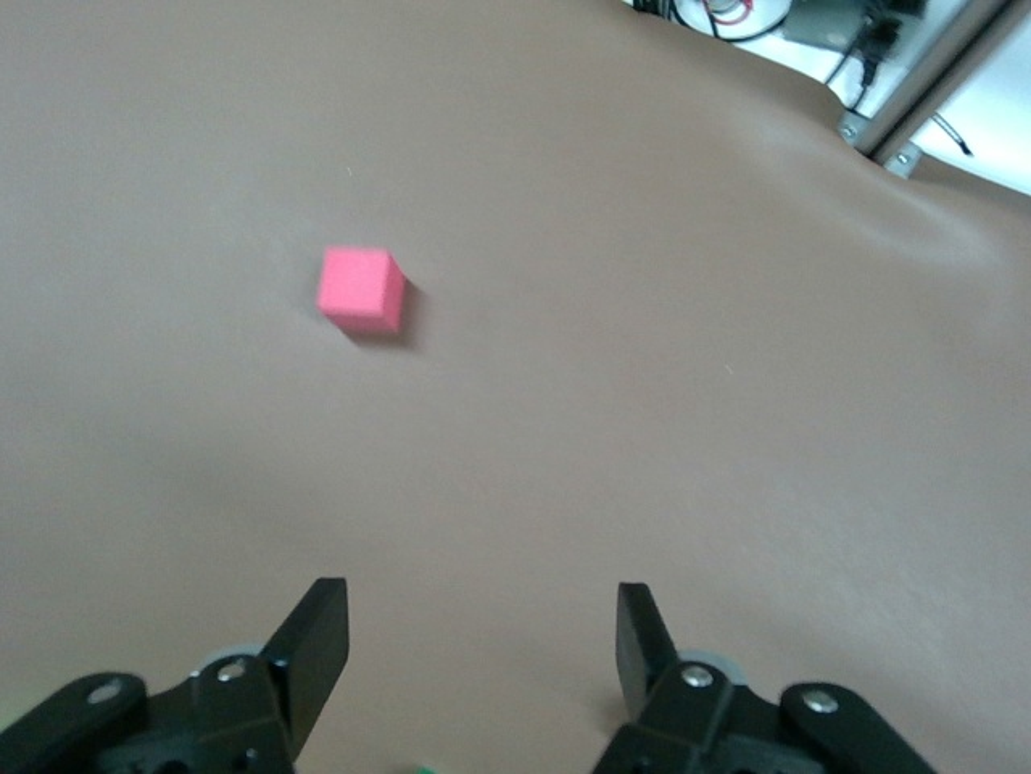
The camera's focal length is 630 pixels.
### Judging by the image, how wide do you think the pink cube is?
2.8 in

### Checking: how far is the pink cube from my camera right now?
It's 21.9 in away.

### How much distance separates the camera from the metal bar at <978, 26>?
17.2 in, roughly.

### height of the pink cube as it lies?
It's 2.4 in tall.

